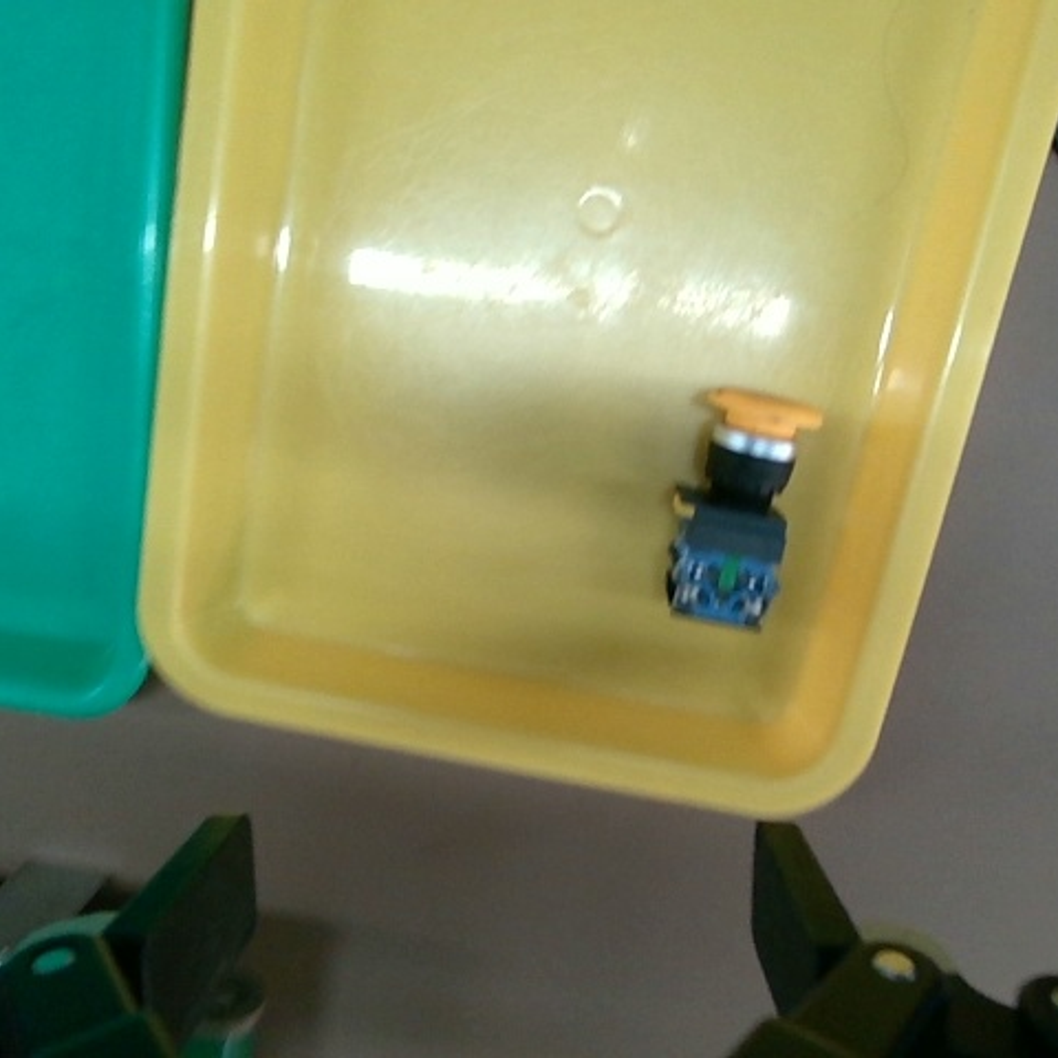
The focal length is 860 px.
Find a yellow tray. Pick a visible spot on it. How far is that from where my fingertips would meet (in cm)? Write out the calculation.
Where the fingertips would meet: pixel (511, 843), depth ≈ 16.4 cm
Yellow tray: pixel (486, 232), depth ≈ 29.5 cm
Forward = object depth − fingertip depth = 29.5 − 16.4 = 13.1 cm
Right of the fingertips ≈ -1.8 cm
Down from the fingertips ≈ -16.4 cm
Distance = √(forward² + right² + down²) = √(13.1² + (-1.8)² + (-16.4)²) = 21.1 cm
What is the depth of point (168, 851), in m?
0.347
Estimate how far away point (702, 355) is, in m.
0.303
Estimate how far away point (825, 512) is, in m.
0.313
